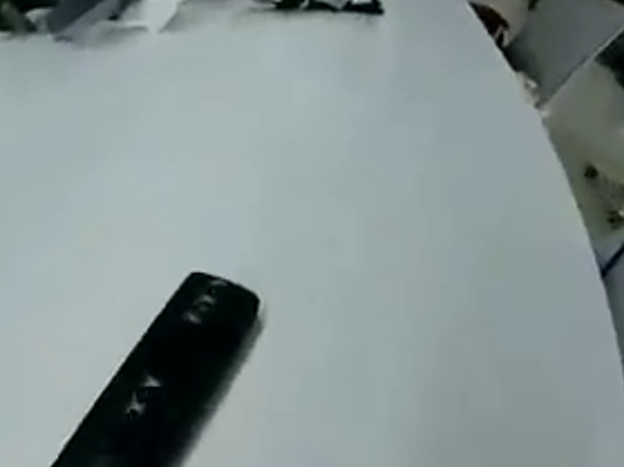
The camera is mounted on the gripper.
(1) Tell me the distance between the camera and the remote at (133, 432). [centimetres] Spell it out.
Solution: Fifteen centimetres
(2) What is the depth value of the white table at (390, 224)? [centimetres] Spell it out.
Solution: Twenty-eight centimetres
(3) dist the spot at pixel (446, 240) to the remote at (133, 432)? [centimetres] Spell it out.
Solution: Twenty-one centimetres
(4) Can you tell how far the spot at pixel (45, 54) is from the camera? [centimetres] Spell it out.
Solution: Forty-one centimetres
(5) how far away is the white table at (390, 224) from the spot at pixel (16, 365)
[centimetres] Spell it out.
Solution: Twenty-one centimetres
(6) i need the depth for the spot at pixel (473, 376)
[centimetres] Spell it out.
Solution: Twenty-one centimetres
